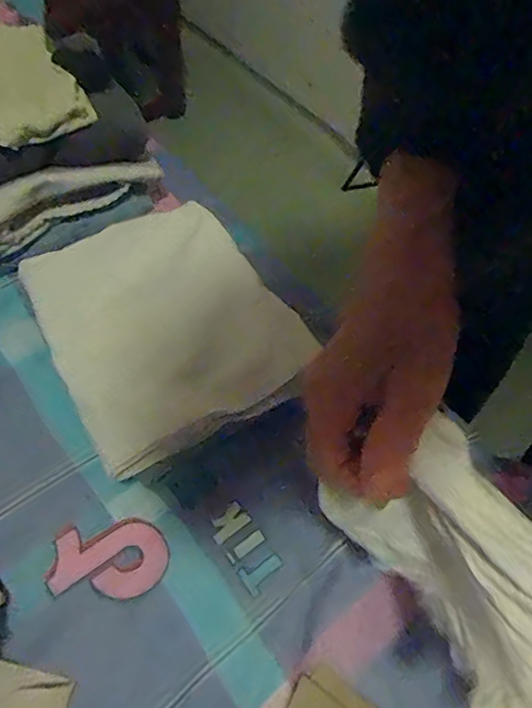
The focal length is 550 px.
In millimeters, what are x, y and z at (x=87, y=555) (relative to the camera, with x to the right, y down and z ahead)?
(-142, 160, 434)

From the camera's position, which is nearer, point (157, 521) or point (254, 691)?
point (254, 691)

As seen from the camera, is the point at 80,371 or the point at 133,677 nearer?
the point at 133,677

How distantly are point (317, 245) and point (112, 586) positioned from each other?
34.2 centimetres

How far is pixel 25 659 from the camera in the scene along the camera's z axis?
1.256 ft

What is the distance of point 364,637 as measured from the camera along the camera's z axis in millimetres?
422

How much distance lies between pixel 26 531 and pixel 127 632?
113 millimetres

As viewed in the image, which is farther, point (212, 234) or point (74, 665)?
point (212, 234)

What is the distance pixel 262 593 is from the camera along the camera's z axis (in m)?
0.43

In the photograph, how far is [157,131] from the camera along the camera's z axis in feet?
1.86

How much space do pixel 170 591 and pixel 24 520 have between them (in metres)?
0.13

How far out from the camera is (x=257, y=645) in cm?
41.2

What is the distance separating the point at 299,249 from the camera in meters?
0.52

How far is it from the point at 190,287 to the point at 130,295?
57 mm

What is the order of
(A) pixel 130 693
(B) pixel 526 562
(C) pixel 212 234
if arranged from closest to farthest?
(B) pixel 526 562 < (A) pixel 130 693 < (C) pixel 212 234

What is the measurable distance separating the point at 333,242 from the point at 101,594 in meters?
0.35

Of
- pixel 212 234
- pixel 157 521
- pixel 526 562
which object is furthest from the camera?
pixel 212 234

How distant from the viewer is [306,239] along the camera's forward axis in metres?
0.52

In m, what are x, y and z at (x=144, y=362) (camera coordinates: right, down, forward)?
(-0.106, 0.007, 0.478)

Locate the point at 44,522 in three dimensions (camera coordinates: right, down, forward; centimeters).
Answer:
(-17.9, 13.6, 44.0)

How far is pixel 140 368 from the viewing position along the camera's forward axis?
1.560ft

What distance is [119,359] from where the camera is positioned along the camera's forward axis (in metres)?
0.48

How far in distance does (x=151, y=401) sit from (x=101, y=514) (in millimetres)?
101
